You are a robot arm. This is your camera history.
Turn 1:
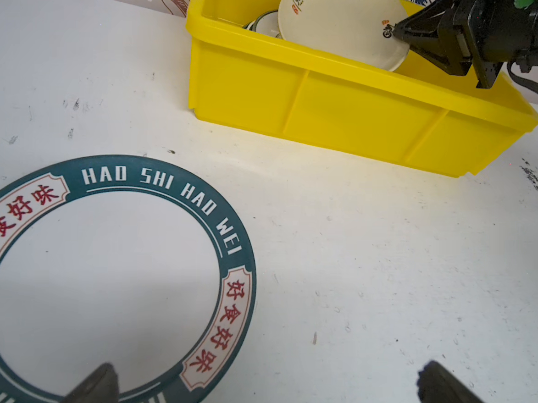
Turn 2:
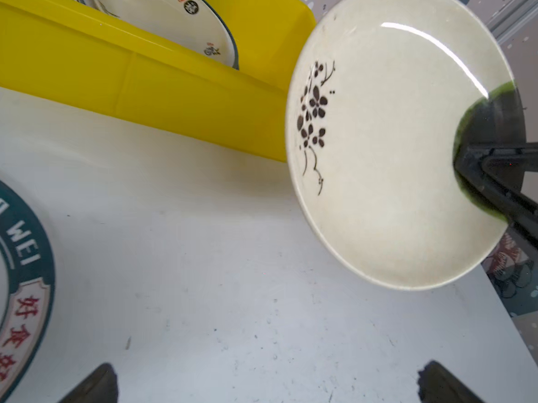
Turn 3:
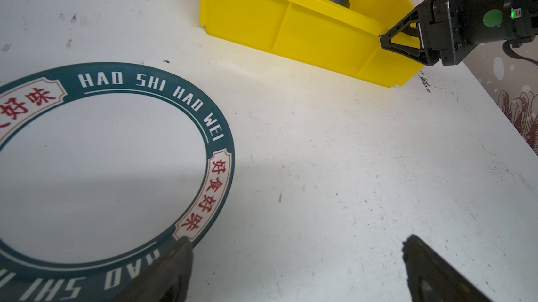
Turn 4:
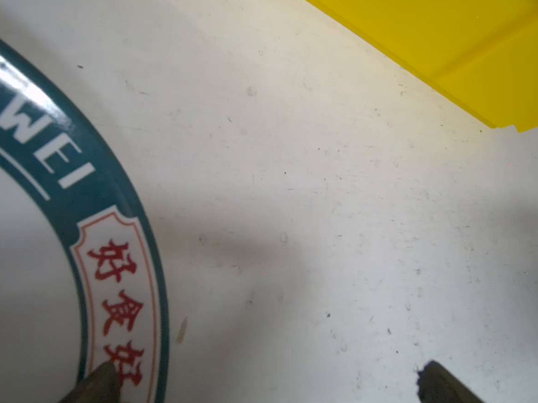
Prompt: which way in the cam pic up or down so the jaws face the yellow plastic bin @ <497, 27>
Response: up

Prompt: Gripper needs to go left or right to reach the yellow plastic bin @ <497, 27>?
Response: right

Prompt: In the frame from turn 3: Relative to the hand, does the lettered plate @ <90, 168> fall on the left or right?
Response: left

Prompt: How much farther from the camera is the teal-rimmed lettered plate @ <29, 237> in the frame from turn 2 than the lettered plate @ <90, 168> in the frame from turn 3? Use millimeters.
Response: 38

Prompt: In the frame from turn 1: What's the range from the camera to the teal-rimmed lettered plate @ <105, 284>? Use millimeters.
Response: 199

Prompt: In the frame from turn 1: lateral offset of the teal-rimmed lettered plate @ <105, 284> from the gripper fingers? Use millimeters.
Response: 102 to the left

